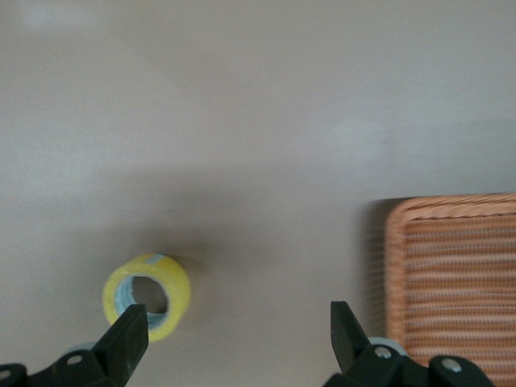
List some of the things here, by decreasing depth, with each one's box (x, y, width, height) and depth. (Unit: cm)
- brown wicker basket: [385, 194, 131, 193], 42.7 cm
- yellow tape roll: [102, 253, 89, 89], 39.3 cm

